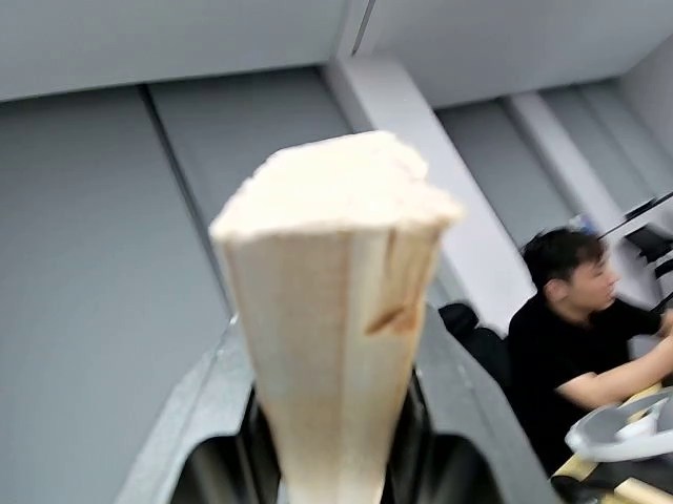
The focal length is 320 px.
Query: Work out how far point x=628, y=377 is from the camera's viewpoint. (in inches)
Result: About 31.7 in from the camera.
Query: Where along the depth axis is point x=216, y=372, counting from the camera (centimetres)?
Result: It's roughly 6.3 cm from the lens.
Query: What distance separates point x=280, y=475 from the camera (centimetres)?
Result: About 7.1 cm.
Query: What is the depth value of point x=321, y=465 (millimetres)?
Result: That's 68 mm.
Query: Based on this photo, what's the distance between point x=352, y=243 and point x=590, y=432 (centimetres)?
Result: About 81.2 cm apart.
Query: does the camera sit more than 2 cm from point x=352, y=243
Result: yes
